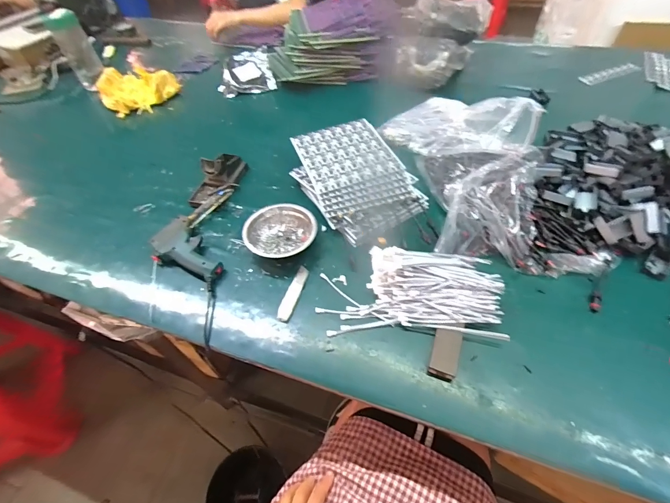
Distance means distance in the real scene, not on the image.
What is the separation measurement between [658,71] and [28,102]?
183.0cm

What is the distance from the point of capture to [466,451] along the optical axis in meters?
0.537

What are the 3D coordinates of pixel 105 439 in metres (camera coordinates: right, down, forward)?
(-0.714, 0.583, 1.040)

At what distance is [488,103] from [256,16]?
2.852 feet

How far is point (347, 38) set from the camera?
0.918 meters

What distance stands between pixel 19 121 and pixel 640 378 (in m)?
1.646

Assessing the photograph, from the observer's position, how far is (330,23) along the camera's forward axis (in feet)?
2.899

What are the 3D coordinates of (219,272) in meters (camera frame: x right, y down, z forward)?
(-0.201, 0.036, 0.580)

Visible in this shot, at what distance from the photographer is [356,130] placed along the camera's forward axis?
2.414 ft

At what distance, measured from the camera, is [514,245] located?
566 mm

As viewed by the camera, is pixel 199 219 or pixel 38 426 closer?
pixel 199 219

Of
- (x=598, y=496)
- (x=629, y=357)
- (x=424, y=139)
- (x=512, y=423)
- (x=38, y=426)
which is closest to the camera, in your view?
(x=512, y=423)

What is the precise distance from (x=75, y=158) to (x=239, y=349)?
4.531 feet

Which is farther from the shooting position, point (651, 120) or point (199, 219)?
point (651, 120)

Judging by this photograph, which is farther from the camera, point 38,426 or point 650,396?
point 38,426

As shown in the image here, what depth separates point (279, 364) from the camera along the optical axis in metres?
0.493

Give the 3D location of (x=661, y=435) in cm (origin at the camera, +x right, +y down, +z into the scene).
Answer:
(38.6, 21.7, 41.4)

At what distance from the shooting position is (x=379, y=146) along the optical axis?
69.7 centimetres

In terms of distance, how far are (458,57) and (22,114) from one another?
1.347 meters

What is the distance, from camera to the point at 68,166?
1.362m

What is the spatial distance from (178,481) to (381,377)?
88.9cm

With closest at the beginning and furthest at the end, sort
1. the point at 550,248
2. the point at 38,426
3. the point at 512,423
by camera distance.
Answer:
the point at 512,423 < the point at 550,248 < the point at 38,426

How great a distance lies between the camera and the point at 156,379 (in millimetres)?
1061
